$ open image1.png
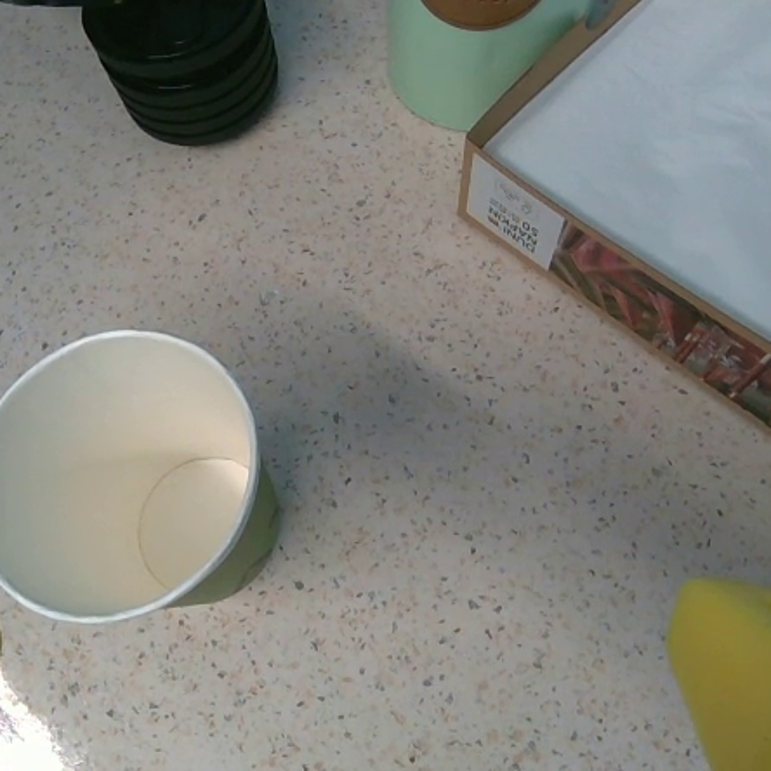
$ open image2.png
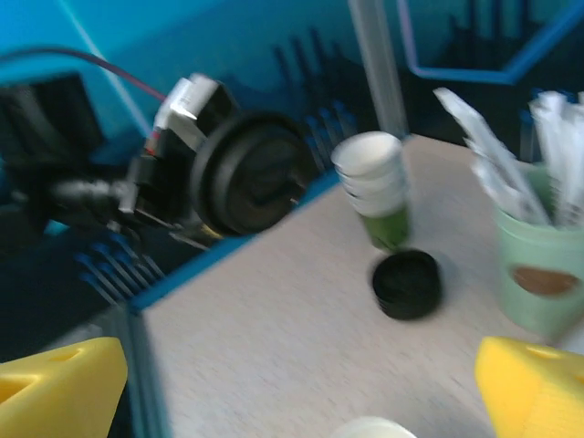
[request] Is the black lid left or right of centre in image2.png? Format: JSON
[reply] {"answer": "right"}
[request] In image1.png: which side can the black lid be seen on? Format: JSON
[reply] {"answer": "left"}
